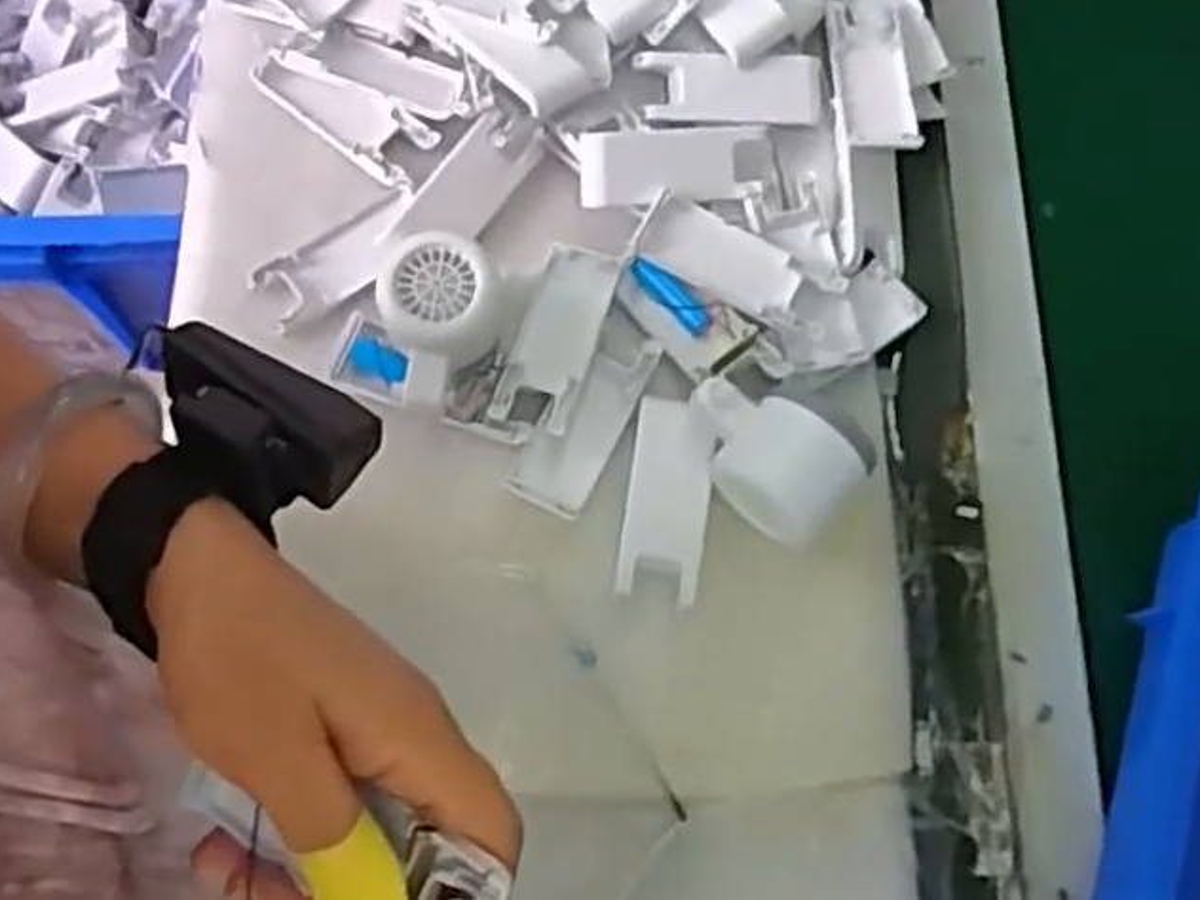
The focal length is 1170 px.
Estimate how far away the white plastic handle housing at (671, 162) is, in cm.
60.7
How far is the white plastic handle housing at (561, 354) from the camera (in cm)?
58.3
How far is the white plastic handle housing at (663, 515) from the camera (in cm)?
55.1
